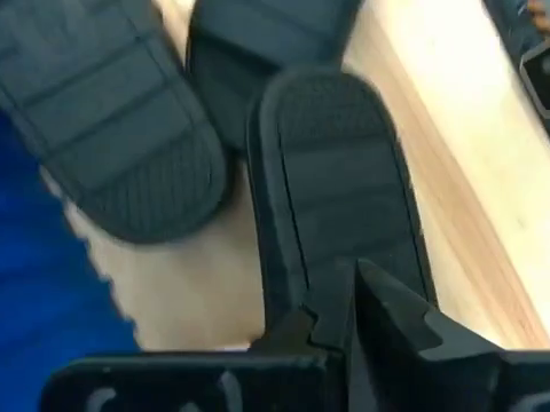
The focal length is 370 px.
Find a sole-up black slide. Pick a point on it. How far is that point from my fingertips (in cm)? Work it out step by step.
Where the fingertips would meet: pixel (353, 274), depth ≈ 11.0 cm
Sole-up black slide: pixel (70, 61), depth ≈ 18.7 cm
Ahead = object depth − fingertip depth = 18.7 − 11.0 = 7.7 cm
Right of the fingertips ≈ -13.7 cm
Down from the fingertips ≈ -9.5 cm
Total distance = √(ahead² + right² + down²) = √(7.7² + (-13.7)² + (-9.5)²) = 18.4 cm
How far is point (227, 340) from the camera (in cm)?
26.1
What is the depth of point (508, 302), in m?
0.267
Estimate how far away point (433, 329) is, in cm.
6.4
